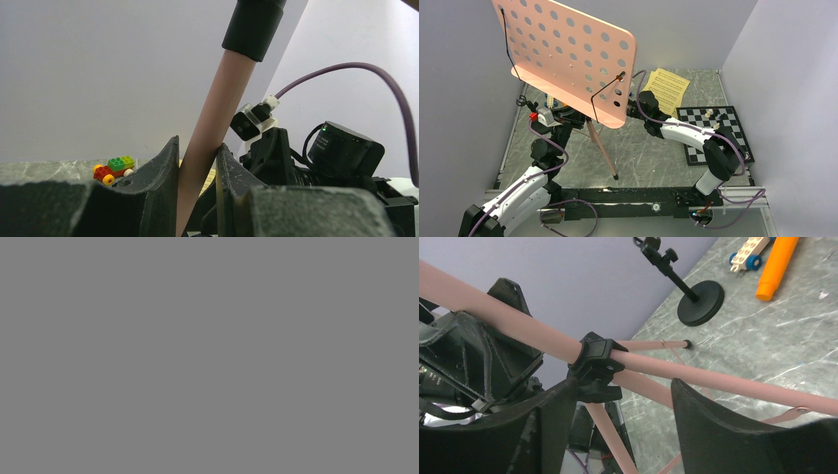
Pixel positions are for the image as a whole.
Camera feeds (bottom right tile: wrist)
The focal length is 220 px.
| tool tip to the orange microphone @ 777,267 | 36.2 cm. |
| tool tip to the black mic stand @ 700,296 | 39.4 cm. |
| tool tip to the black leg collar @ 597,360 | 2.5 cm. |
